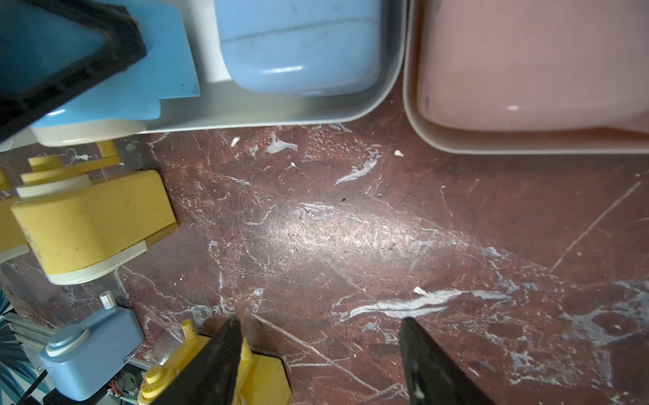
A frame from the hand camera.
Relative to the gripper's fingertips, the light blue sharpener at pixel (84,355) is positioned 0.27 meters left, 0.18 meters down and 0.10 meters forward.
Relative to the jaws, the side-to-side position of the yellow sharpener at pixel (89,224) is 0.17 meters left.
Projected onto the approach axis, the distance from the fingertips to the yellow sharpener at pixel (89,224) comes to 0.07 meters.
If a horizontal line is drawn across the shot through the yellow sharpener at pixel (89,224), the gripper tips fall below it.
